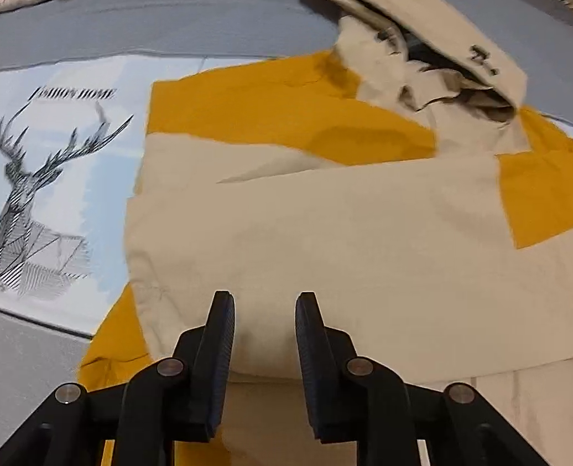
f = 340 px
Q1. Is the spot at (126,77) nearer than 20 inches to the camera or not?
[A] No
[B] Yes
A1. B

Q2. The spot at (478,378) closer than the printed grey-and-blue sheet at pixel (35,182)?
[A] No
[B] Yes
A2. B

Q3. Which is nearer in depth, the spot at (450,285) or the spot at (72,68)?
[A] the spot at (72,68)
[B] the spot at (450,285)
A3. B

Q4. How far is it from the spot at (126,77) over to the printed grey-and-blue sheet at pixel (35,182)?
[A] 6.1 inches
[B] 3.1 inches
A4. A

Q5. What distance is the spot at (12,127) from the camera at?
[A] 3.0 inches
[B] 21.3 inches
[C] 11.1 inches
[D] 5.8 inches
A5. C

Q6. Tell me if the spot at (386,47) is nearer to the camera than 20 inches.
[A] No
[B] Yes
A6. B

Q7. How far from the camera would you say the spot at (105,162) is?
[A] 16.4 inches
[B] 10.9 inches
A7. B

